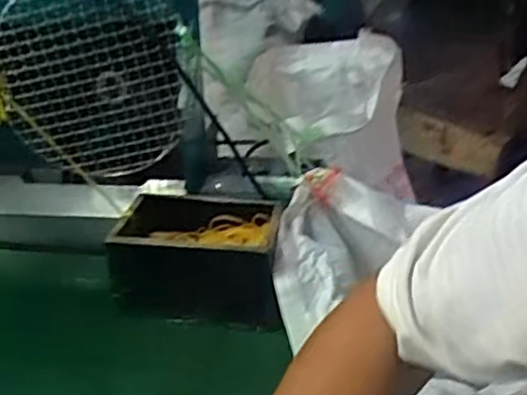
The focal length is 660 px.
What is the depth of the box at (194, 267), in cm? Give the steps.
Endpoints: (105, 255), (273, 255)
Real span: about 18.7 cm
Span in pixels = 273 - 105 = 168 px
Depth = focal length * real span / span in pixels = 660 * 18.7 / 168 = 73.5 cm
